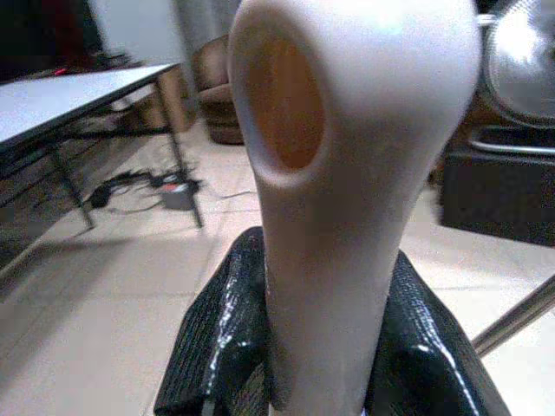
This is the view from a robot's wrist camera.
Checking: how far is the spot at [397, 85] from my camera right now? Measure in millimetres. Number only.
46
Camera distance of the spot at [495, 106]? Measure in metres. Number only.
1.028
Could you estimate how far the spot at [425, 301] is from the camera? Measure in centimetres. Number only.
6.3
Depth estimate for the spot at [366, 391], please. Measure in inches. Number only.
2.7
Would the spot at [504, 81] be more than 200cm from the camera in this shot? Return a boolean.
False
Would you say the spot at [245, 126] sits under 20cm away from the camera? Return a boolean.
True
